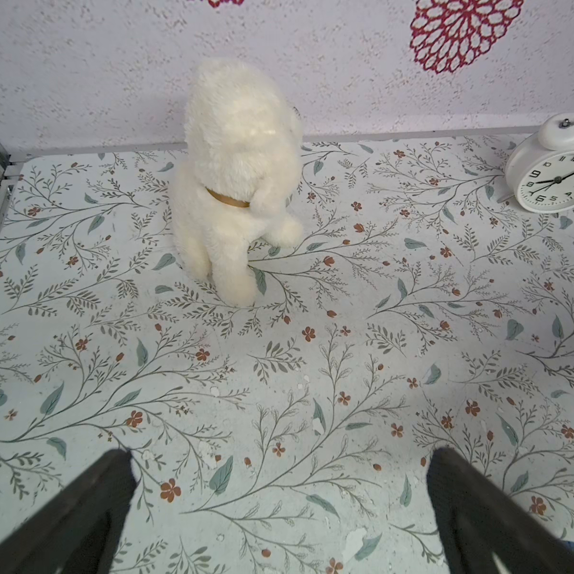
[request] Is the white plush dog at (238, 174) on the gripper's right or left side?
[reply] Left for the white plush dog at (238, 174).
[request] Where along the depth axis is the white plush dog at (238, 174), counting from the camera? I need it in mm.
[reply] I'd say 270 millimetres.
[request] The white plush dog at (238, 174): how far above or below the gripper axis, as the wrist camera sees it? I need it in mm.
[reply] 44 millimetres up.
